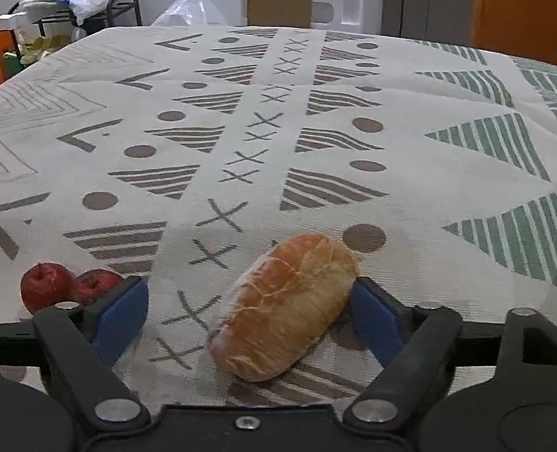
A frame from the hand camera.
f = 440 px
From the camera's viewpoint, is the spot at pixel (140, 296) closer in than the spot at pixel (23, 304)? yes
which one is more distant the spot at pixel (428, 327) or the spot at pixel (5, 55) The spot at pixel (5, 55), it's more distant.
Tell me the distance between the spot at pixel (170, 112) and the spot at pixel (333, 257). Round it. Around 0.18 metres, point to point.
If I drew a straight line from the spot at pixel (428, 327) to the spot at pixel (5, 55), how long would it be? Round it. My estimate is 2.38 metres.
Work out how far the spot at pixel (23, 304) is from the spot at pixel (140, 296). Round it. 0.08 metres
Of the spot at pixel (170, 112) and the spot at pixel (399, 17), which lies nearer to the camera? The spot at pixel (170, 112) is the nearer one.
What distance separates the spot at pixel (333, 257) from the camera? Round it. Its depth is about 0.14 metres.
